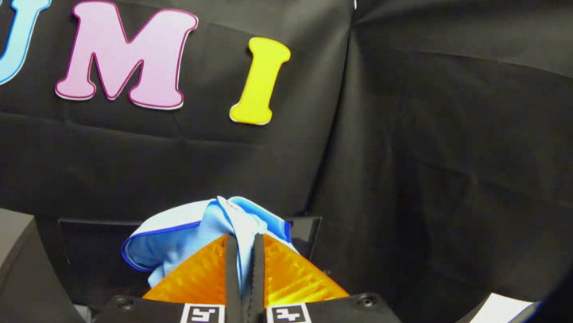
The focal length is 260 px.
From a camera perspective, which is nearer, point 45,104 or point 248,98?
point 45,104

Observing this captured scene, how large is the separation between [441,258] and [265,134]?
71.4 centimetres

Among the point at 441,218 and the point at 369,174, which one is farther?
the point at 369,174

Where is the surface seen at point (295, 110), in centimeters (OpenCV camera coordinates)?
(3.2, -19.3, 86.0)

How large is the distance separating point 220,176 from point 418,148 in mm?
602

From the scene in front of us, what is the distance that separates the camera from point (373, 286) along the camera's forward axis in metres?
0.793

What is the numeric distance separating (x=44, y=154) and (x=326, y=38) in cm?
101.3

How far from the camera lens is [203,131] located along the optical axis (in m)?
0.695

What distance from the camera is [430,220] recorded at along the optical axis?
2.196ft

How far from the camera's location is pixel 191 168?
703 millimetres

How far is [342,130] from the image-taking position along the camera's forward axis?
93.3 centimetres

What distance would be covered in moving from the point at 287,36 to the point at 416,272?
3.179ft

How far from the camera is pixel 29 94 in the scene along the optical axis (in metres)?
0.380

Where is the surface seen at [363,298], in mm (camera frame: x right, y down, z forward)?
(28, 55, 76)

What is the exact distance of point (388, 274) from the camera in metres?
0.762

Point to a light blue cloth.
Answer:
(180, 241)

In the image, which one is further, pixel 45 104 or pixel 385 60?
pixel 385 60

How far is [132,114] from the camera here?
1.858 feet
